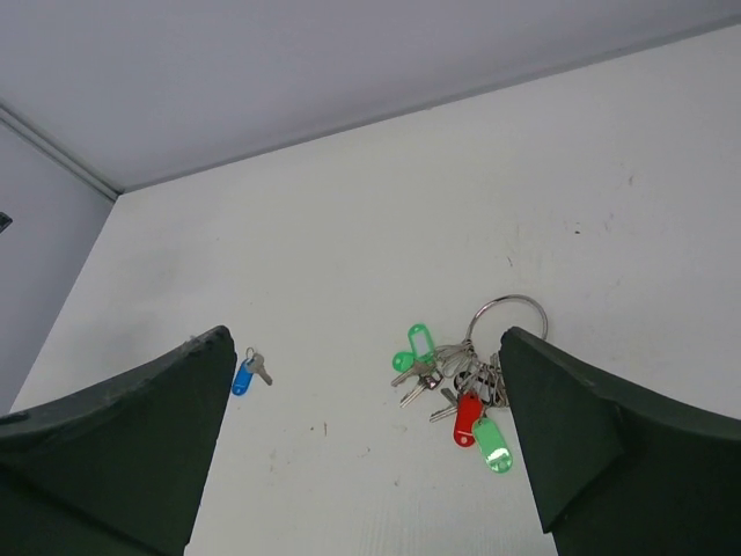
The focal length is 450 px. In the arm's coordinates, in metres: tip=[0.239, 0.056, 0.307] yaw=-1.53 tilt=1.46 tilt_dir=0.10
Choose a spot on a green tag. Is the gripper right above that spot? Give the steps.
Green tag: pixel (488, 434)
Where the gripper would land: (517, 473)
Offset right in the picture ≈ -0.020 m
Offset up in the picture ≈ 0.034 m
Picture right, in the arm's axes = (cos(yaw), sin(yaw)) = (cos(-1.53), sin(-1.53)) = (0.041, -0.999)
Picture up, in the arm's axes = (-sin(yaw), cos(yaw)) = (0.999, 0.041)
Move = offset right × picture right + offset up × picture up = -0.020 × (0.041, -0.999) + 0.034 × (0.999, 0.041) = (0.033, 0.021) m
New position = tip + move = (0.239, 0.056) + (0.033, 0.021) = (0.272, 0.077) m
Length of the move = √(0.033² + 0.021²) = 0.039 m
Lined up (within 0.02 m)? 0.039 ≥ 0.02, so no
